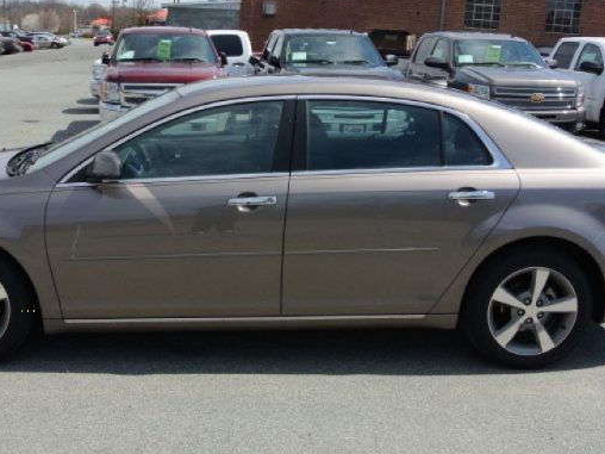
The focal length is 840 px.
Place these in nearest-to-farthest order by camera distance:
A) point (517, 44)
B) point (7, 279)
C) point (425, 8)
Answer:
point (7, 279) < point (517, 44) < point (425, 8)

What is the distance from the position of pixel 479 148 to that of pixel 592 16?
40.3m

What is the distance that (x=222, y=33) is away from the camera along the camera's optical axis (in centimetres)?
2061

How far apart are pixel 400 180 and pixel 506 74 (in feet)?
33.4

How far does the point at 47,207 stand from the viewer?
4.46 m

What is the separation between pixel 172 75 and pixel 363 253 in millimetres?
8944

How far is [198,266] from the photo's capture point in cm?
453

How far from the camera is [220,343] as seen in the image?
512 cm

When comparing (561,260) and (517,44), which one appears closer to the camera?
(561,260)

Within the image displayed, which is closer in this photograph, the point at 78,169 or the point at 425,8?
the point at 78,169

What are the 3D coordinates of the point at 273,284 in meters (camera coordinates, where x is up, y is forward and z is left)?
(-0.31, 4.60, 0.16)

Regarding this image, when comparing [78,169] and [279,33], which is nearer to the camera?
[78,169]

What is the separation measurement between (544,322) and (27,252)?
2914 millimetres

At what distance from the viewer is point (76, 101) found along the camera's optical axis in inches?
921

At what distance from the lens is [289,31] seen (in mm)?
15268

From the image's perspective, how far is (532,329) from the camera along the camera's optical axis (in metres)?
4.83

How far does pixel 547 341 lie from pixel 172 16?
48.7 m

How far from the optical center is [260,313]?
15.3ft

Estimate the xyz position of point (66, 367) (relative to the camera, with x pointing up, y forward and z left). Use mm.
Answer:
(-795, 4667, 1338)

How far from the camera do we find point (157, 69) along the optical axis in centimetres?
1301

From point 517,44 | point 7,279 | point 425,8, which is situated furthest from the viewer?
point 425,8

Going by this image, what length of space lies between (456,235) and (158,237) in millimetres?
1624

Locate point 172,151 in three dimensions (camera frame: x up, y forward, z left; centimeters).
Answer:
(42, 464, 72)
